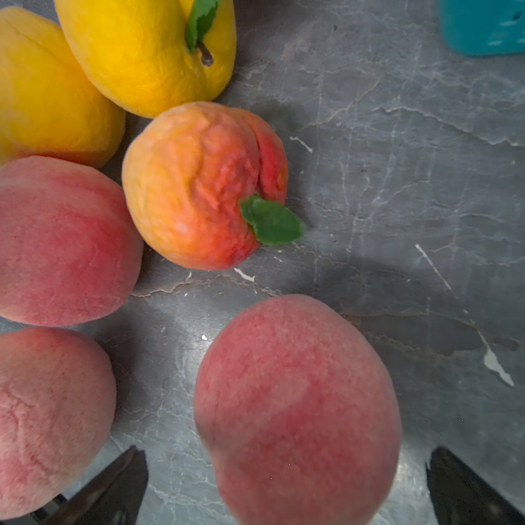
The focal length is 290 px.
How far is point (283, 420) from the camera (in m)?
0.081
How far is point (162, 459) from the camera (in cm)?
17.0
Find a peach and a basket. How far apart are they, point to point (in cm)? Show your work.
Peach: pixel (298, 421), depth ≈ 8.1 cm
Basket: pixel (485, 26), depth ≈ 11.2 cm
Gap in the image plane ≈ 14.5 cm
Depth gap = 11.2 - 8.1 = 3.1 cm
Total distance = sqrt(gap in the image plane^2 + depth gap^2) = sqrt(14.5^2 + 3.1^2) = 14.8 cm
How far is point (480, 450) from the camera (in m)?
0.126
